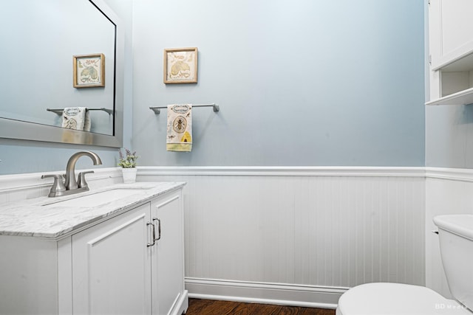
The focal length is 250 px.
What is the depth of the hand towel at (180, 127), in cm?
167.7
